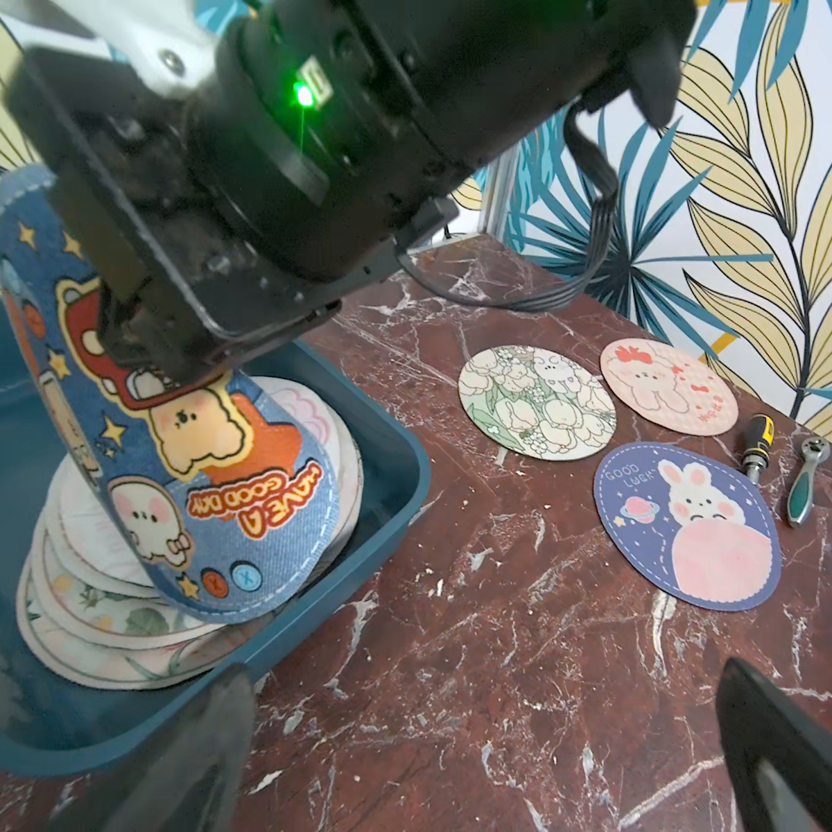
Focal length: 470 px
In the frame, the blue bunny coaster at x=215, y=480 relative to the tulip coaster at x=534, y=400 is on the left.
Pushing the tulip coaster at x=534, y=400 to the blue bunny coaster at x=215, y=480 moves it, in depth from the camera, closer
